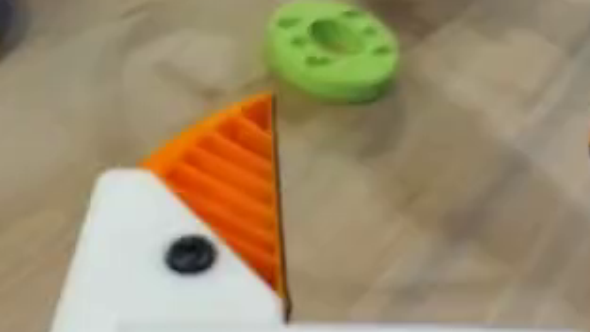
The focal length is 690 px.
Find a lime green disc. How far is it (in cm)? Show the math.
Pixel: (330, 44)
Edges: (268, 25), (392, 75)
Apparent size = sqrt((392 - 268)**2 + (75 - 25)**2) = 134 px
Real size ~ 8.6 cm
Distance from the camera = focal length * real size / apparent size = 690 * 8.6 / 134 = 44.3 cm
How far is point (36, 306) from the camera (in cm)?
29.2
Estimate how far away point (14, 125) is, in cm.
36.0
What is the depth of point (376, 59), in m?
0.45
